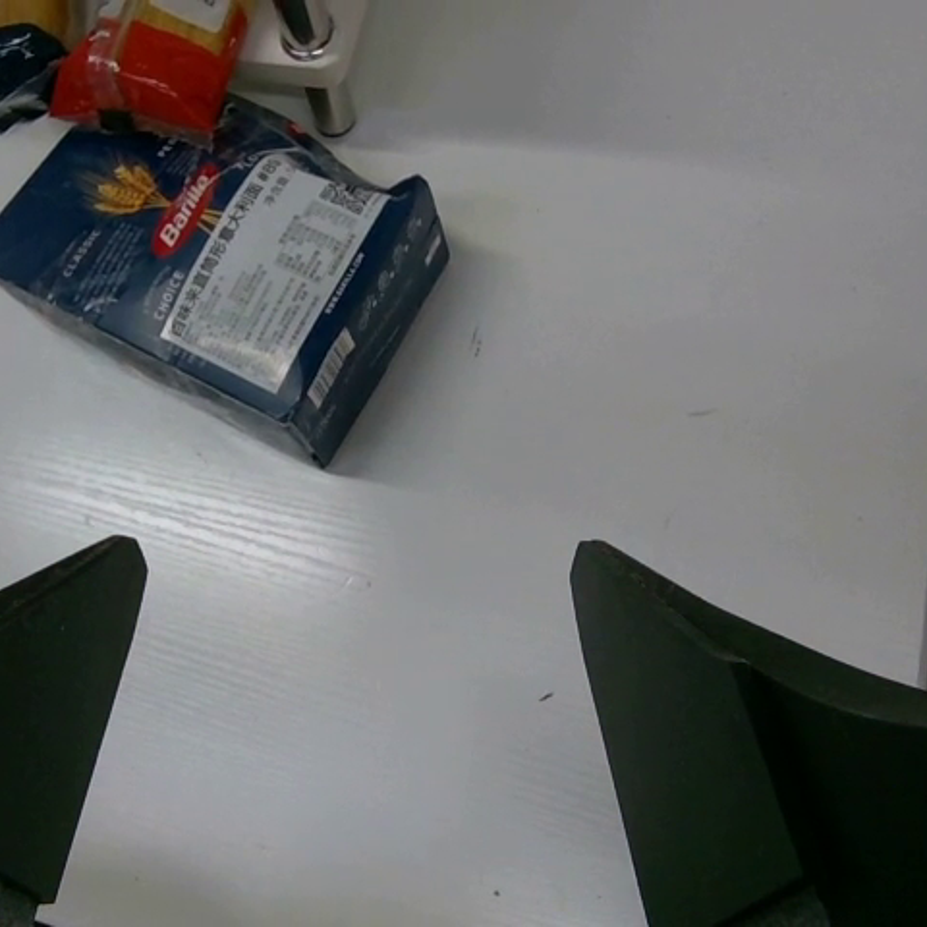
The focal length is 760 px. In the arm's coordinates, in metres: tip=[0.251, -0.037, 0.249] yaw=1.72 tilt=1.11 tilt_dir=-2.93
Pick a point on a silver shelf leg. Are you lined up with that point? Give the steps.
Silver shelf leg: at (317, 29)
Going straight down, the gripper lands at: (432, 610)
Gap right in the picture ≈ -0.048 m
Gap up in the picture ≈ 0.276 m
Picture right, in the arm's axes = (cos(yaw), sin(yaw)) = (cos(1.72), sin(1.72)) = (-0.149, 0.989)
Picture up, in the arm's axes = (-sin(yaw), cos(yaw)) = (-0.989, -0.149)
Move = gap right · picture right + gap up · picture up = -0.048 · (-0.149, 0.989) + 0.276 · (-0.989, -0.149) = (-0.266, -0.089) m
Target = tip + move = (0.251, -0.037) + (-0.266, -0.089) = (-0.015, -0.126) m
Distance to move = √((-0.266)² + (-0.089)²) = 0.280 m
Lined up (within 0.02 m)? 0.280 ≥ 0.02, so no
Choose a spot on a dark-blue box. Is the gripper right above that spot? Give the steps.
Dark-blue box: at (244, 269)
Going straight down, the gripper lands at: (432, 610)
Gap right in the picture ≈ -0.078 m
Gap up in the picture ≈ 0.147 m
Picture right, in the arm's axes = (cos(yaw), sin(yaw)) = (cos(1.72), sin(1.72)) = (-0.149, 0.989)
Picture up, in the arm's axes = (-sin(yaw), cos(yaw)) = (-0.989, -0.149)
Move = gap right · picture right + gap up · picture up = -0.078 · (-0.149, 0.989) + 0.147 · (-0.989, -0.149) = (-0.134, -0.099) m
Target = tip + move = (0.251, -0.037) + (-0.134, -0.099) = (0.117, -0.136) m
Distance to move = √((-0.134)² + (-0.099)²) = 0.167 m
Lined up (within 0.02 m)? 0.167 ≥ 0.02, so no
